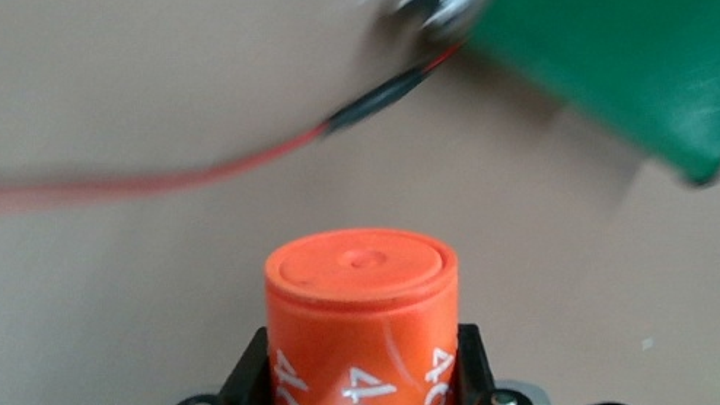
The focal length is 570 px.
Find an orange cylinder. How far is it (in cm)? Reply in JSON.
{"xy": [362, 302], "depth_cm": 11.3}
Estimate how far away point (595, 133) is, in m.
0.328
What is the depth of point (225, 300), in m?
0.281
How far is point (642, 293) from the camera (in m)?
0.368
